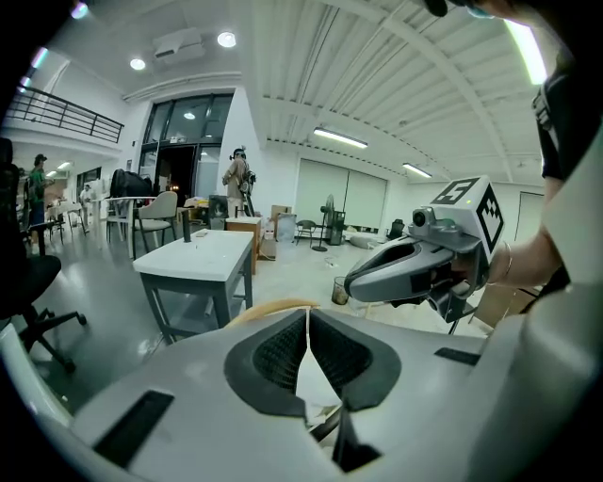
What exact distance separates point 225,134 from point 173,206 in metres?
3.48

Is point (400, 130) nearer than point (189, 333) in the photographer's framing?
No

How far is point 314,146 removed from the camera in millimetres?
3857

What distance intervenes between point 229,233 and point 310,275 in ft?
4.98

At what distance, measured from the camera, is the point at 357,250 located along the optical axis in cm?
396.3

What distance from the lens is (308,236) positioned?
14.282 feet

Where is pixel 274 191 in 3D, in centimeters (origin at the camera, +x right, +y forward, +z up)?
(-89.4, 403.7, 145.7)

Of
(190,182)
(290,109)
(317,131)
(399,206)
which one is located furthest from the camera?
(399,206)

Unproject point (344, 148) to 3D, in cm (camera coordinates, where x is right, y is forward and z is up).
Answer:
(116.1, 369.7, 273.6)

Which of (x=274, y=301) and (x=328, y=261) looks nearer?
(x=274, y=301)

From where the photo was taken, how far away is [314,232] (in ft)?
14.38

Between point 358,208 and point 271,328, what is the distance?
5.26 m

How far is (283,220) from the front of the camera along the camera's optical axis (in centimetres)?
381.4

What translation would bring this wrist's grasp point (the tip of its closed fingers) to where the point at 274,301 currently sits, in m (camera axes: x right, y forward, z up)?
(-0.115, 0.367, -0.164)

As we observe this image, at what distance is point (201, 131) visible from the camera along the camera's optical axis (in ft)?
10.59

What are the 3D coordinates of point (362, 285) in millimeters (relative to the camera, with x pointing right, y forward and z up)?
(52, 121, -41)

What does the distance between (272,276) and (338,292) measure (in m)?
0.97

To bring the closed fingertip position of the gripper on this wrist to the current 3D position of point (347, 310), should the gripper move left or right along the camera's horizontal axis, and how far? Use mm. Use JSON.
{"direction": "right", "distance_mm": 469}

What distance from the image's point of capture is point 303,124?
2649mm

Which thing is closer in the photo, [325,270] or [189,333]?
[189,333]

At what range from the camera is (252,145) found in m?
3.52

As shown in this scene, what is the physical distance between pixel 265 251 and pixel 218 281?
2.37 m

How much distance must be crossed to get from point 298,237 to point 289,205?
101.0 cm

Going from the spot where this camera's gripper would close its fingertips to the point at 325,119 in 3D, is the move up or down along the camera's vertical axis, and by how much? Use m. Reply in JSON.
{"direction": "up", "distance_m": 2.473}

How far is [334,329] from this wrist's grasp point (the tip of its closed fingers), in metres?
0.04

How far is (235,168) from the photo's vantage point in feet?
6.73

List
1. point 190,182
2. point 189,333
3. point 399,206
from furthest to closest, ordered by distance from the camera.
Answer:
1. point 399,206
2. point 190,182
3. point 189,333
